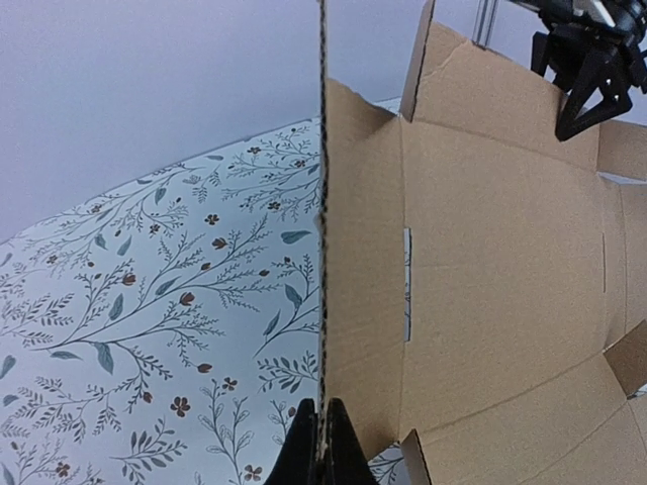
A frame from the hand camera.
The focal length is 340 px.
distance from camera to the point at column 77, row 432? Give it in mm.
209 mm
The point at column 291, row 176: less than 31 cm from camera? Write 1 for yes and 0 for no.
0
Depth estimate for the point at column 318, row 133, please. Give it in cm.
51.7 cm
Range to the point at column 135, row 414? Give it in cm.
22.9 cm
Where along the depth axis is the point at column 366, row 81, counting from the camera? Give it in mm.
559 mm
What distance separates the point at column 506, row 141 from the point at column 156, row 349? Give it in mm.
330 mm
